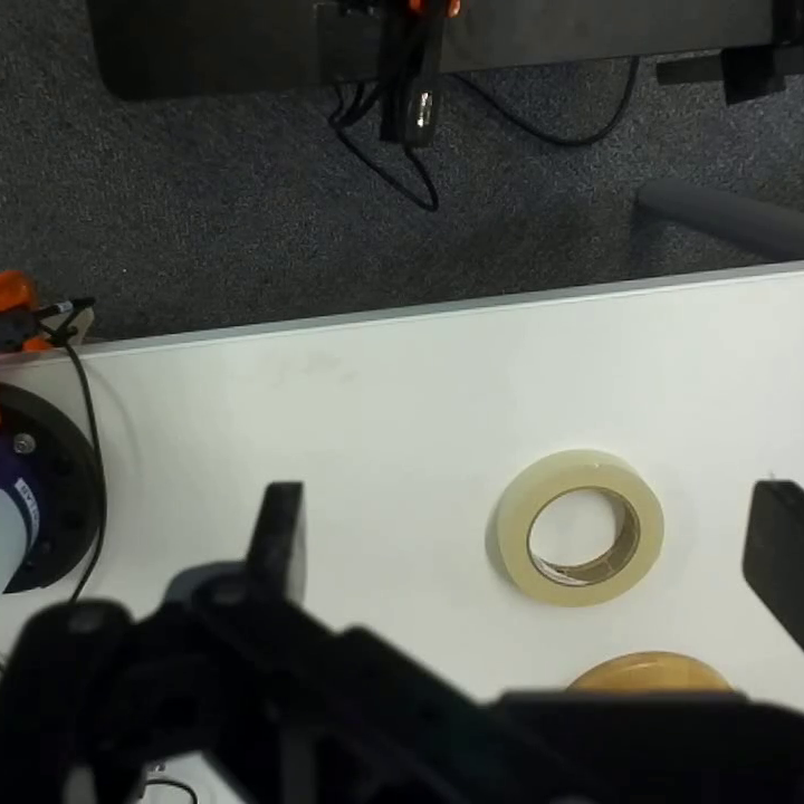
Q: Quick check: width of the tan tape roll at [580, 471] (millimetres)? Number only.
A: 121
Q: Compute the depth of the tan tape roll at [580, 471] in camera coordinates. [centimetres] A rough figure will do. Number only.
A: 57
